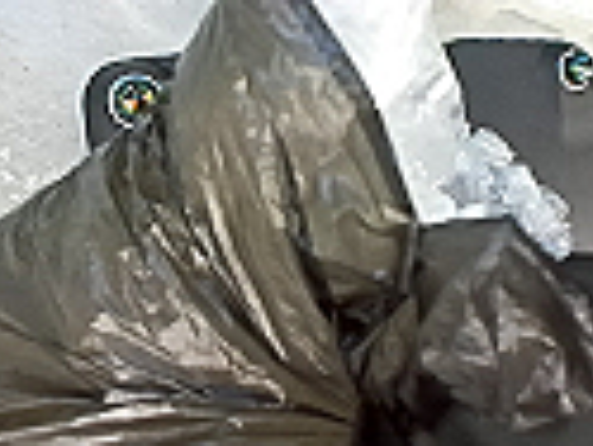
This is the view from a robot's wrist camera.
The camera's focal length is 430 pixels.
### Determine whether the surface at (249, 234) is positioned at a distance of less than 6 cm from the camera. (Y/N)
N

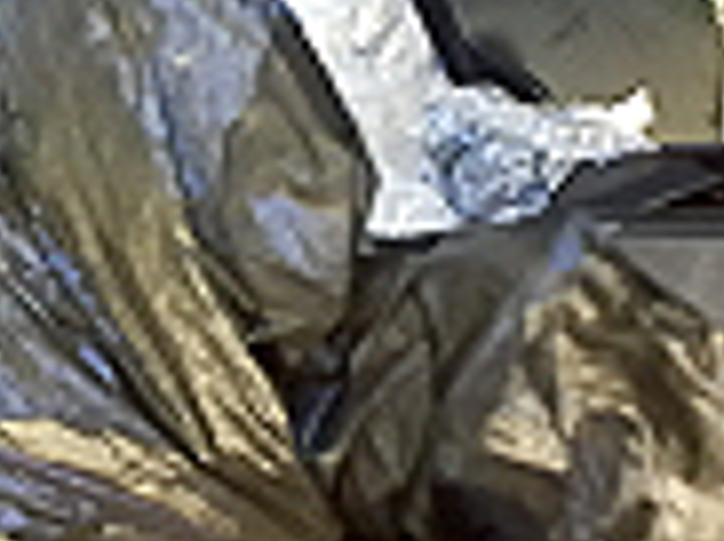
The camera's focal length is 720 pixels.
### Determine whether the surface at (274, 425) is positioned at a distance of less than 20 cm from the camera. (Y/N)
Y

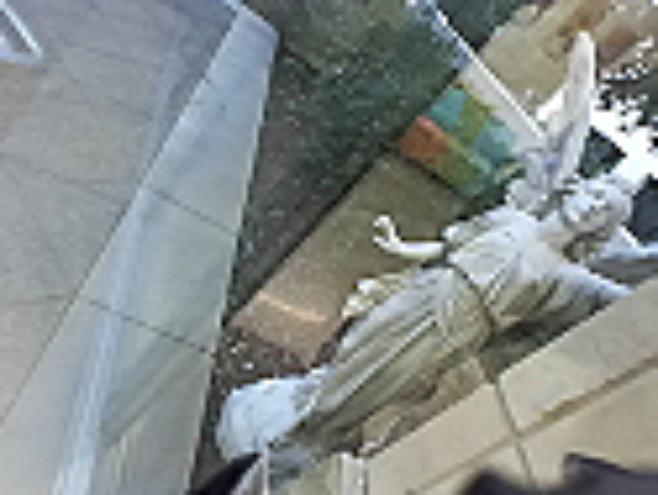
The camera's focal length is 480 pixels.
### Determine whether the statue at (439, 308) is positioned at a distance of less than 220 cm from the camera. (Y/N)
Y

